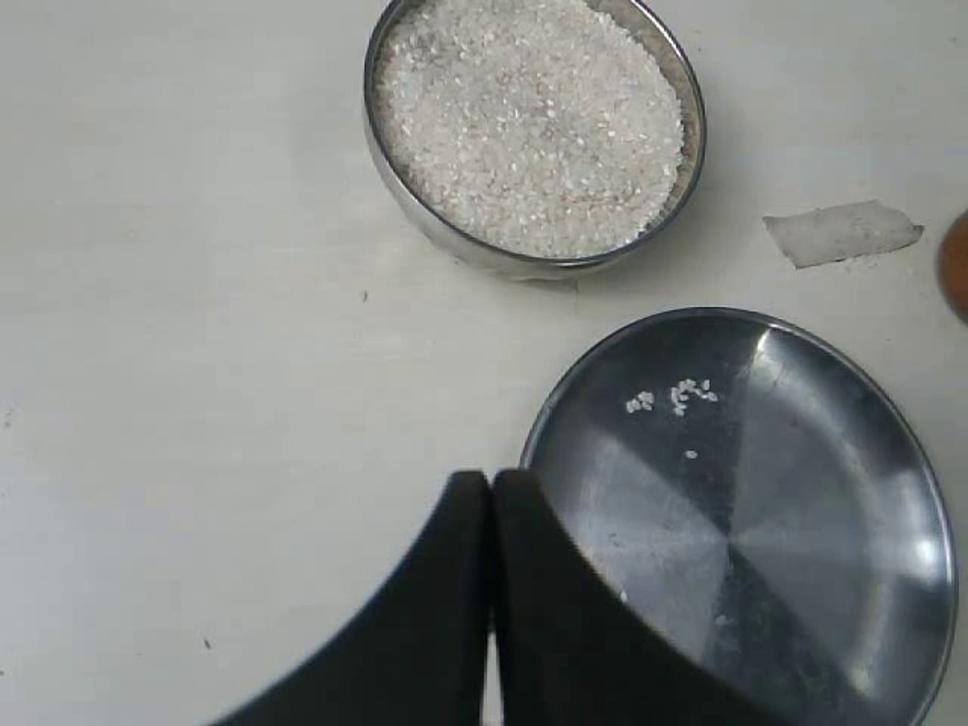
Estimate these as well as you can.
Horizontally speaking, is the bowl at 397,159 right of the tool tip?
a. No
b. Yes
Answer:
a. No
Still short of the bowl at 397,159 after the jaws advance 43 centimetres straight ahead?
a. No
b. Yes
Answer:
a. No
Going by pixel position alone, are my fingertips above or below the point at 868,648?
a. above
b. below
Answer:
a. above
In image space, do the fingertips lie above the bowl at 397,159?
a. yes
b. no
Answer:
b. no
